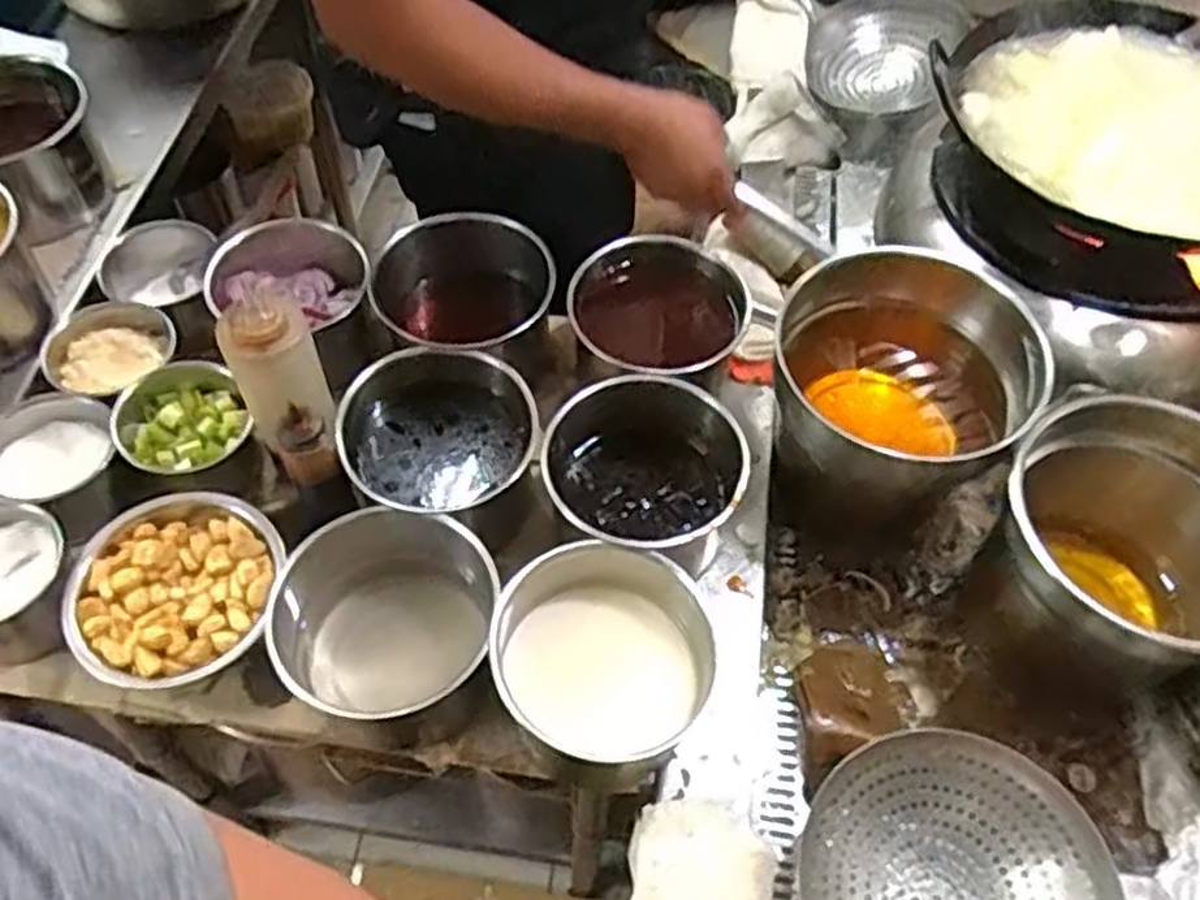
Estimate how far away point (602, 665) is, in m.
0.693
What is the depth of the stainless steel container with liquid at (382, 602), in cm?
76.1
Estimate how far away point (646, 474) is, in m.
0.786
